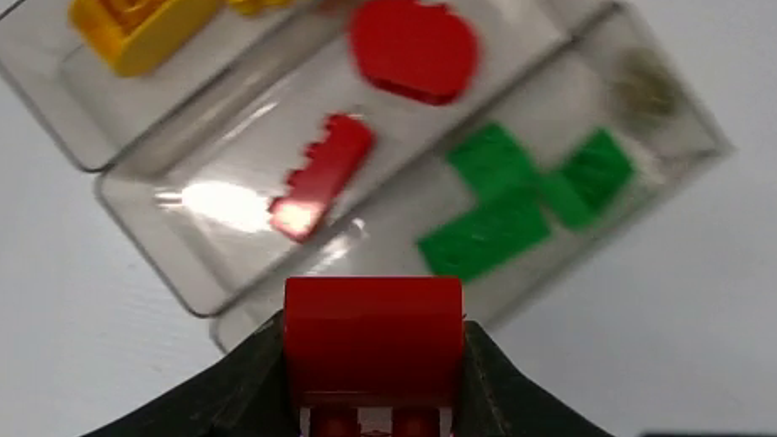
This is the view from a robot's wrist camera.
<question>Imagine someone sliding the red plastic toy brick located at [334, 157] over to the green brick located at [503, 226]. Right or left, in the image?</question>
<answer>Right</answer>
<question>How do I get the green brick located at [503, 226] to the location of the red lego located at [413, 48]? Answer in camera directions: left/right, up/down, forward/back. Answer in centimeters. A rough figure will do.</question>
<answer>4 centimeters to the left; 8 centimeters up; 3 centimeters back</answer>
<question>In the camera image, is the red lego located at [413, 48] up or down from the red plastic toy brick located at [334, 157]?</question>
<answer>Up</answer>
